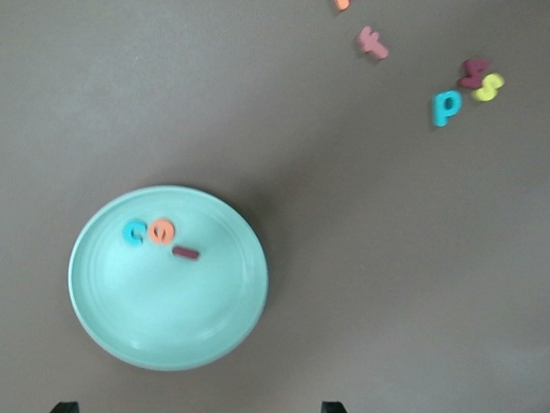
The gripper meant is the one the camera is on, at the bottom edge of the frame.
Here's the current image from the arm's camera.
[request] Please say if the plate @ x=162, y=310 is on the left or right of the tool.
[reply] My answer: left.
